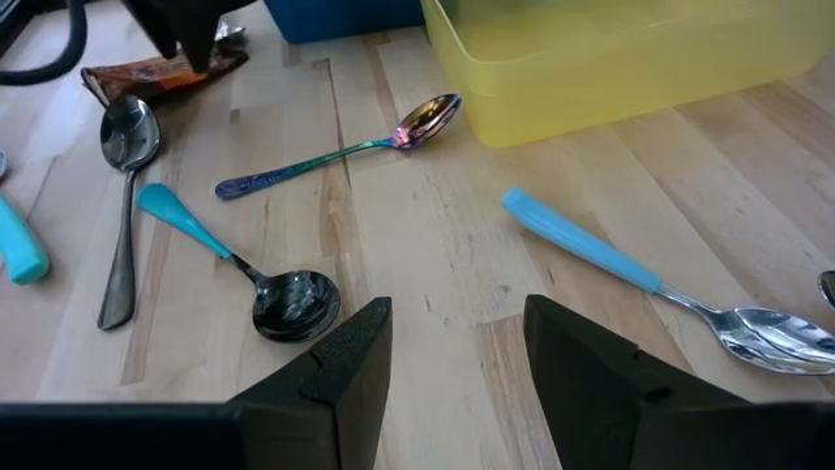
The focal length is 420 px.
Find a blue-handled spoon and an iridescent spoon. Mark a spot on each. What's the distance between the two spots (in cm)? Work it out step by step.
Blue-handled spoon: at (296, 295), depth ≈ 20.8 cm
Iridescent spoon: at (427, 119), depth ≈ 27.9 cm
Gap across the image ≈ 12.5 cm
Depth gap = 27.9 − 20.8 = 7.1 cm
Straight-line distance = √(gap across the image² + depth gap²) = √(12.5² + 7.1²) = 14.4 cm
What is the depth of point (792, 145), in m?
0.25
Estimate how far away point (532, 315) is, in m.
0.10
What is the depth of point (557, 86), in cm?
24.4
